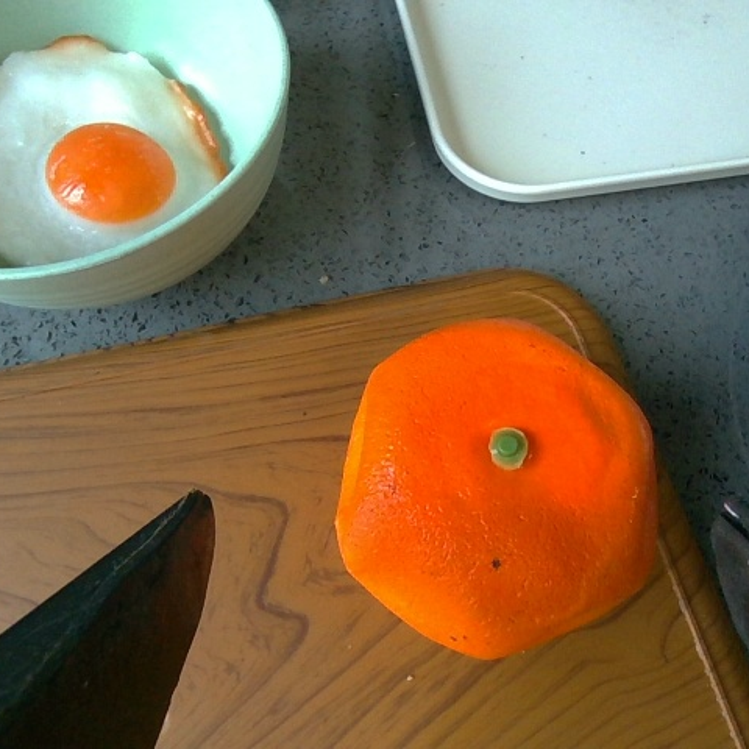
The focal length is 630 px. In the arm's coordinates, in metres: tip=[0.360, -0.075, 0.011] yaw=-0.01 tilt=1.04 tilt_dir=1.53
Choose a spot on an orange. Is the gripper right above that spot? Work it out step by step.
Orange: pixel (495, 521)
Where the gripper would land: (447, 535)
Error right in the picture ≈ 0.009 m
Error up in the picture ≈ 0.003 m
Picture right, in the arm's axes = (cos(yaw), sin(yaw)) = (cos(-0.01), sin(-0.01)) = (1.000, -0.010)
Picture up, in the arm's axes = (-sin(yaw), cos(yaw)) = (0.010, 1.000)
Move = error right × picture right + error up × picture up = 0.009 × (1.000, -0.010) + 0.003 × (0.010, 1.000) = (0.009, 0.003) m
New position = tip + move = (0.360, -0.075) + (0.009, 0.003) = (0.369, -0.072) m
Length of the move = √(0.009² + 0.003²) = 0.009 m
Lined up (within 0.02 m)? 0.009 < 0.02, so yes
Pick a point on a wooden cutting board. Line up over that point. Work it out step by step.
Wooden cutting board: pixel (38, 464)
Where the gripper would land: (447, 535)
Error right in the picture ≈ -0.105 m
Error up in the picture ≈ 0.032 m
Picture right, in the arm's axes = (cos(yaw), sin(yaw)) = (cos(-0.01), sin(-0.01)) = (1.000, -0.010)
Picture up, in the arm's axes = (-sin(yaw), cos(yaw)) = (0.010, 1.000)
Move = error right × picture right + error up × picture up = -0.105 × (1.000, -0.010) + 0.032 × (0.010, 1.000) = (-0.105, 0.033) m
New position = tip + move = (0.360, -0.075) + (-0.105, 0.033) = (0.255, -0.042) m
Length of the move = √((-0.105)² + 0.033²) = 0.110 m
Lined up before the move (within 0.02 m)? 0.110 ≥ 0.02, so no
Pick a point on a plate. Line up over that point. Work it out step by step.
Plate: pixel (554, 97)
Where the gripper would land: (447, 535)
Error right in the picture ≈ 0.053 m
Error up in the picture ≈ 0.188 m
Picture right, in the arm's axes = (cos(yaw), sin(yaw)) = (cos(-0.01), sin(-0.01)) = (1.000, -0.010)
Picture up, in the arm's axes = (-sin(yaw), cos(yaw)) = (0.010, 1.000)
Move = error right × picture right + error up × picture up = 0.053 × (1.000, -0.010) + 0.188 × (0.010, 1.000) = (0.055, 0.187) m
New position = tip + move = (0.360, -0.075) + (0.055, 0.187) = (0.415, 0.112) m
Length of the move = √(0.055² + 0.187²) = 0.195 m
Lined up before the move (within 0.02 m)? 0.195 ≥ 0.02, so no
